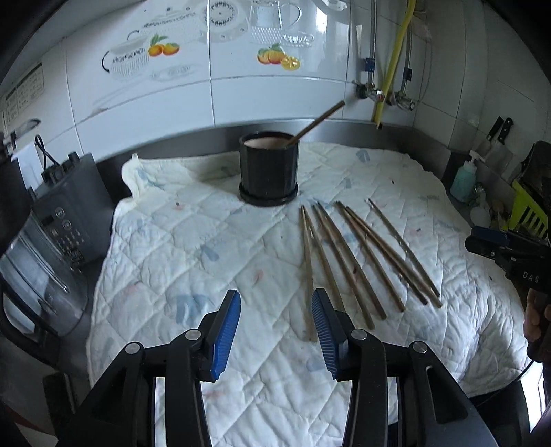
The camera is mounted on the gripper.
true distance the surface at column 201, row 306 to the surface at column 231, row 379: 9 cm
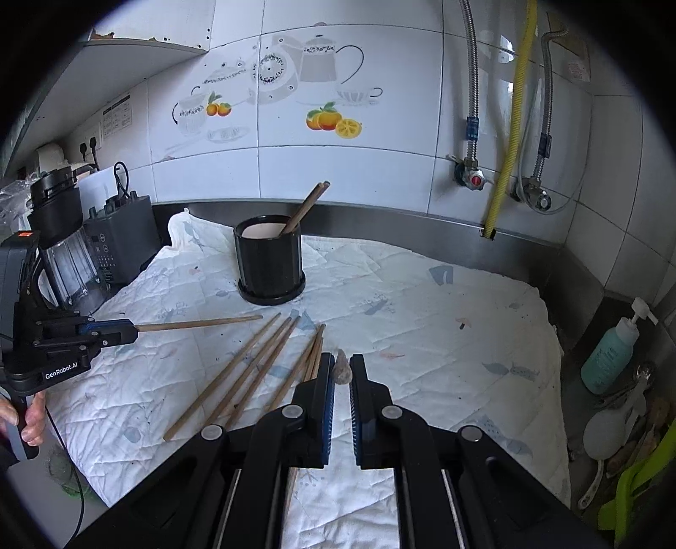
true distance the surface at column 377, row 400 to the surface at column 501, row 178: 45 cm
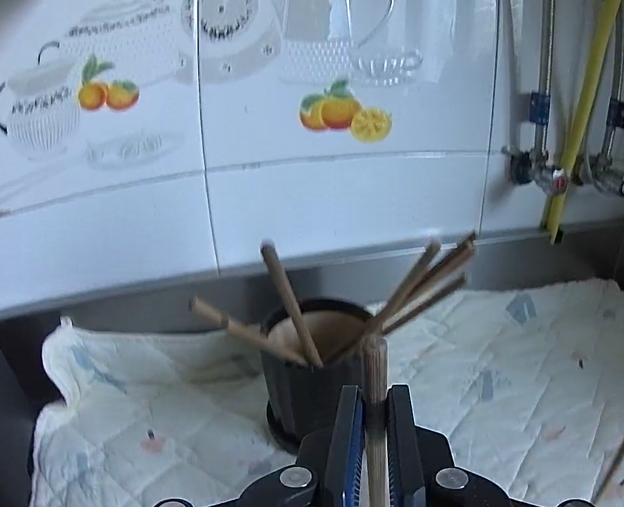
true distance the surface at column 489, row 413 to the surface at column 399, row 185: 27 cm
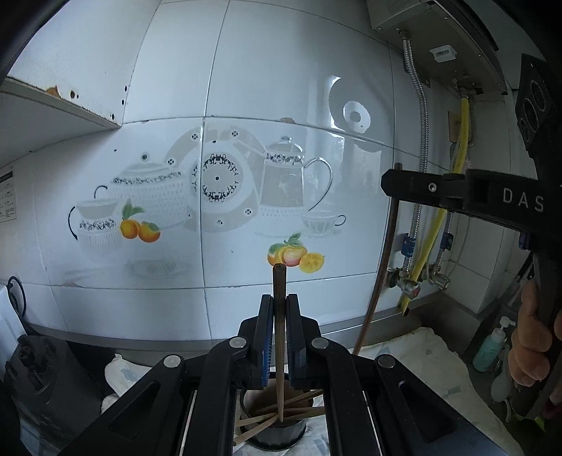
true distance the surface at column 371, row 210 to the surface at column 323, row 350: 34 cm
